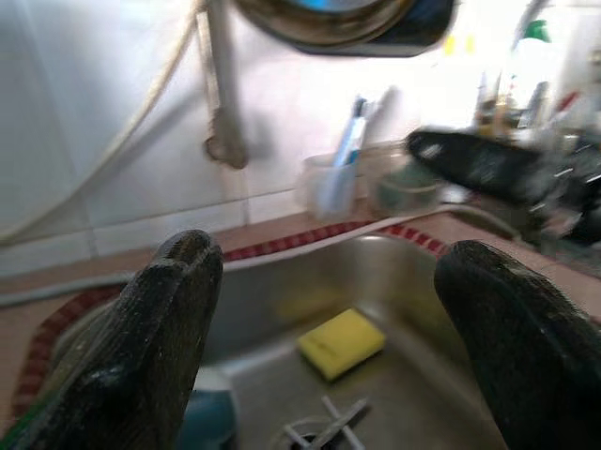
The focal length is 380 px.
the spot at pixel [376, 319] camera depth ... 520 mm
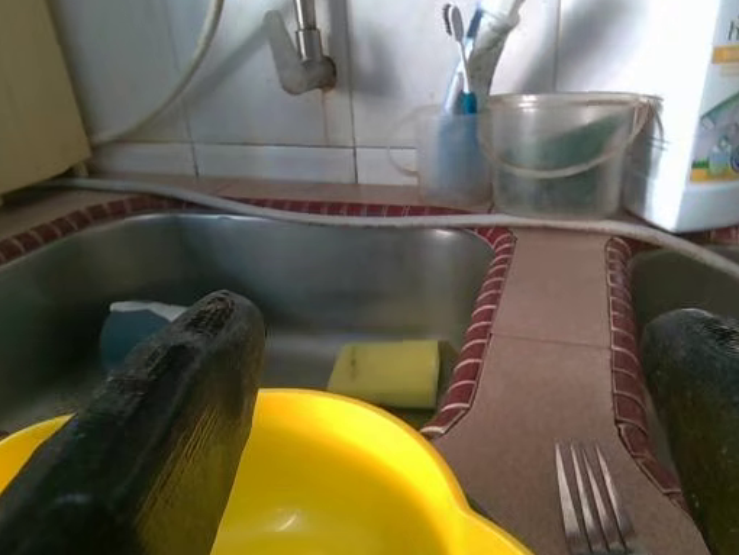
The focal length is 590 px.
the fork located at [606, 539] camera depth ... 187 mm
